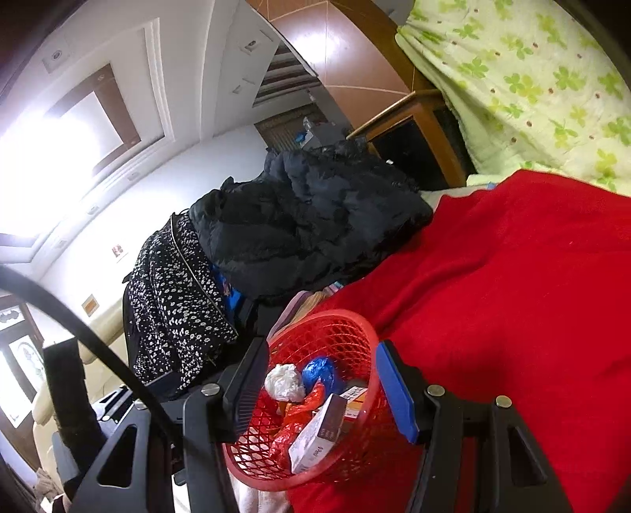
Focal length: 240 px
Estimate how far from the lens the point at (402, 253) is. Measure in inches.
22.0 in
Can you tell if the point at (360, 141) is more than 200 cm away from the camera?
no
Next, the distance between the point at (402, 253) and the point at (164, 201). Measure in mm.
4188 mm
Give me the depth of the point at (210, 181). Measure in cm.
367.5 cm
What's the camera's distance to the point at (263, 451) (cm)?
25.7 cm
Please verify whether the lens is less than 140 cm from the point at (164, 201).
no
